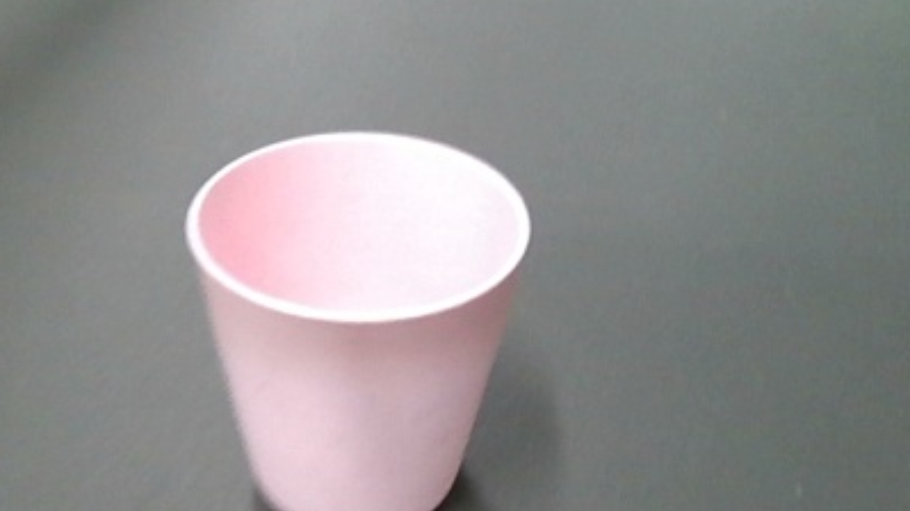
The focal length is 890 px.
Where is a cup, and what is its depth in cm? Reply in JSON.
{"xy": [356, 254], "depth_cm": 23.8}
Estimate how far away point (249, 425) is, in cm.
21.1
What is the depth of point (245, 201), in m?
0.217
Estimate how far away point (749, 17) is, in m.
0.520
